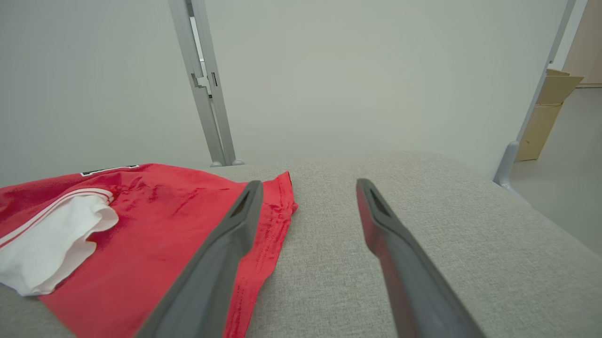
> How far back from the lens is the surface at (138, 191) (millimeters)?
I'd say 284 millimeters.
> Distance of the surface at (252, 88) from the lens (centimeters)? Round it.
Estimated at 64 centimeters.
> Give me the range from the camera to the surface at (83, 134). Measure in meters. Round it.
0.66 meters, roughly.
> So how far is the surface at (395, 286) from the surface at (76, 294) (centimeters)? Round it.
Best guess: 26 centimeters.
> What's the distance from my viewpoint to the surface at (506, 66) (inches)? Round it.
26 inches from the camera.
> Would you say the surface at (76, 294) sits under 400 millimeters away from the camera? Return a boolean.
true
